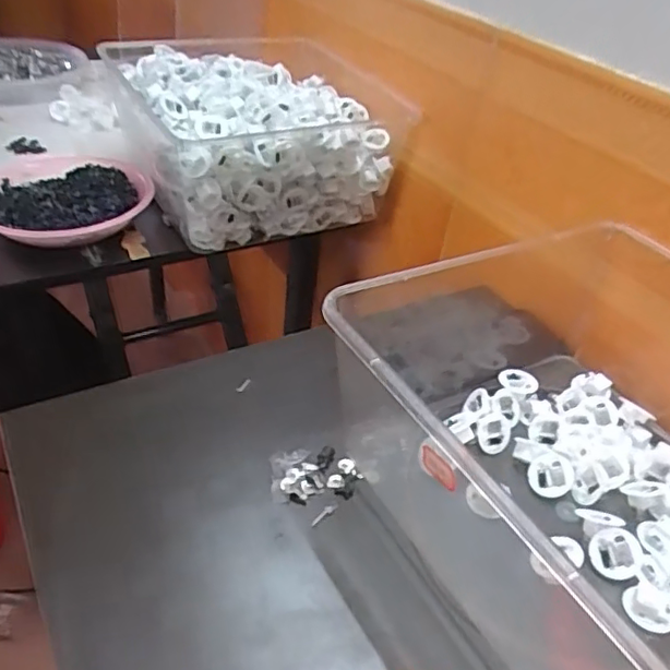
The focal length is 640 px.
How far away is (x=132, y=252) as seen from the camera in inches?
28.39

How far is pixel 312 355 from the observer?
22.81 inches

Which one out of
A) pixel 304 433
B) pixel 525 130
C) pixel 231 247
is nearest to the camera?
pixel 304 433

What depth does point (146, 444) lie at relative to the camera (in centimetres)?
49.2

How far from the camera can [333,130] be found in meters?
0.697

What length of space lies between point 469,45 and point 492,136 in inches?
3.72

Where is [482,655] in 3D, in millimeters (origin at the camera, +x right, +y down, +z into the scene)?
(93, 201, 399)

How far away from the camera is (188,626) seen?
1.273 feet

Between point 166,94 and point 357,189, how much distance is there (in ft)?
0.787

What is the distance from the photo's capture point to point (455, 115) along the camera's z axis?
0.707 metres

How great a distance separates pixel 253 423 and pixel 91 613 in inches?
7.31

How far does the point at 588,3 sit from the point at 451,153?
2.285 feet

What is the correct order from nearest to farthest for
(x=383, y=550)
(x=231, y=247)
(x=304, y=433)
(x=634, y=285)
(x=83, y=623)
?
(x=83, y=623) < (x=383, y=550) < (x=304, y=433) < (x=634, y=285) < (x=231, y=247)

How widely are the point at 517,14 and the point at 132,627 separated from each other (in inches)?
45.25

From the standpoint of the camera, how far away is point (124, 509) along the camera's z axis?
17.60 inches

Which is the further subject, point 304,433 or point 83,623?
point 304,433

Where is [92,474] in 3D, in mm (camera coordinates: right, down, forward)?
(-176, 101, 460)

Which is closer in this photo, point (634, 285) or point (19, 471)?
point (19, 471)

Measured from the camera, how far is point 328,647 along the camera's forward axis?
387 mm

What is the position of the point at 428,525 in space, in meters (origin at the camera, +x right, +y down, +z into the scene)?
(0.069, 0.141, 0.471)

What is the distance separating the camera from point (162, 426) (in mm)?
514

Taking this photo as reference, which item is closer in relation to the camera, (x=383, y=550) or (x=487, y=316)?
(x=383, y=550)

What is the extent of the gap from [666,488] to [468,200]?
37.8 cm
